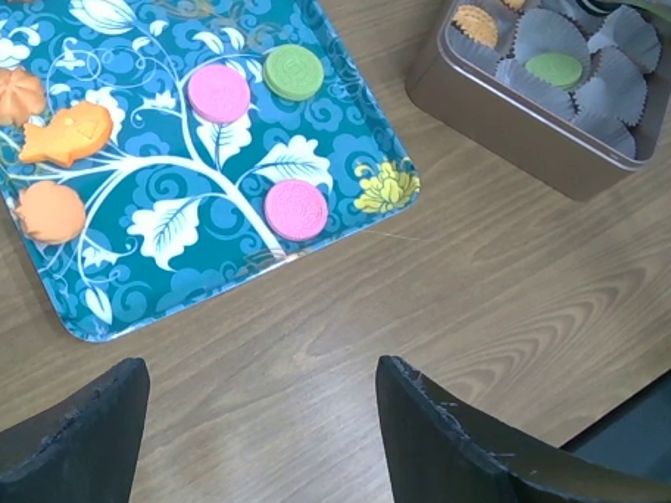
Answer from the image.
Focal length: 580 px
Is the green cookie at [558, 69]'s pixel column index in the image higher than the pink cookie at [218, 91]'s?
Yes.

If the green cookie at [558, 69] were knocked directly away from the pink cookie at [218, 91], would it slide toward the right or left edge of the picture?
Right.

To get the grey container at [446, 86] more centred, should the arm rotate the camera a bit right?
Yes.

